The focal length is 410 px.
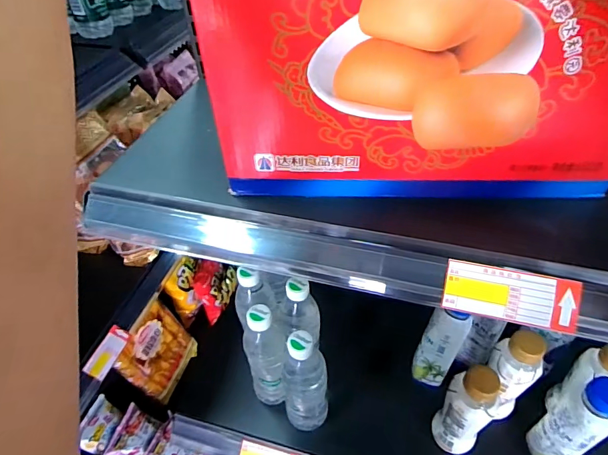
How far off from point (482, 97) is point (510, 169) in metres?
0.076

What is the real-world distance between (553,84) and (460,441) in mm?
488

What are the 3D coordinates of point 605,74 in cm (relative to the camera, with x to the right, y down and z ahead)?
(20.6, -10.5, 28.0)

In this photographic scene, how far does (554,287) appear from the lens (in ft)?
0.986

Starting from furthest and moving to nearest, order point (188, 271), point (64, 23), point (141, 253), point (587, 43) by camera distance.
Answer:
point (188, 271) > point (141, 253) > point (587, 43) > point (64, 23)

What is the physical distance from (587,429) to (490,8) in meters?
0.491

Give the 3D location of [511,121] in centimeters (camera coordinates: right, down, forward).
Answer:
(15.7, -8.0, 30.9)

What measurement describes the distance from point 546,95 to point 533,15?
0.061 m

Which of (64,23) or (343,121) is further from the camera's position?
(343,121)

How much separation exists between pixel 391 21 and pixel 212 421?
64.0 cm

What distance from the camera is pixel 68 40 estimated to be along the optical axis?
0.131 m

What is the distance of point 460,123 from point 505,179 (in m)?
0.073

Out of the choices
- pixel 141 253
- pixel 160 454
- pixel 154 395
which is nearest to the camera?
pixel 141 253

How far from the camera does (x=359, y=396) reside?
76.6 cm

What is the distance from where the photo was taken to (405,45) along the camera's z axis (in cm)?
27.5

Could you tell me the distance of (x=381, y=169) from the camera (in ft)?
1.141

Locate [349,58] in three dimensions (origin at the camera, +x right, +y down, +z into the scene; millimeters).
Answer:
(31, -117, 283)

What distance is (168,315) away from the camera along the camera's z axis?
124.3 cm

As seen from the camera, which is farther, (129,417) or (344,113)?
(129,417)

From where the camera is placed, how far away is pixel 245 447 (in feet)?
2.026

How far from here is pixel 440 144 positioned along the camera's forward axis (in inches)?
12.85

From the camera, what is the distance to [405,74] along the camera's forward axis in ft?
0.946
